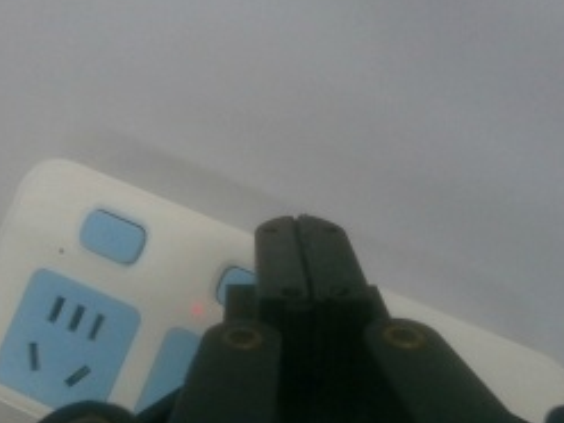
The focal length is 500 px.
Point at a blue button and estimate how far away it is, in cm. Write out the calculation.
Location: (112, 237)
Edge pixels: (85, 224), (141, 249)
Span in the image = √((141 − 85)² + (249 − 224)²) = 61 px
Actual span ≈ 1.8 cm
Depth = focal length × actual span / span in the image = 500 × 1.8 / 61 = 14.8 cm
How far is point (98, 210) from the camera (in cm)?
14.1
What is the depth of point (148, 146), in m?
0.172
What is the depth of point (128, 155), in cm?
17.2
